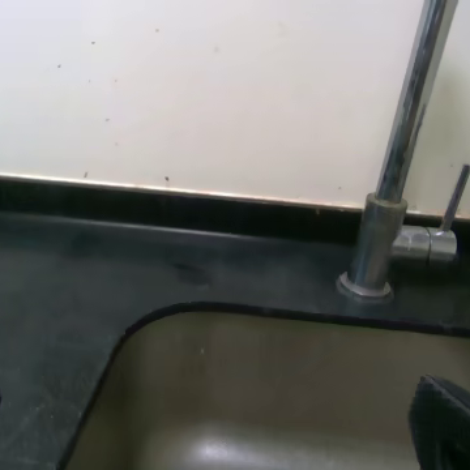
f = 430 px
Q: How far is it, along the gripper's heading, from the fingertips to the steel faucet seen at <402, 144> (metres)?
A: approximately 0.302 m
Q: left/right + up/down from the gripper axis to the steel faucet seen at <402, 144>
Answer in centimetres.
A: right: 16.9 cm, down: 3.1 cm
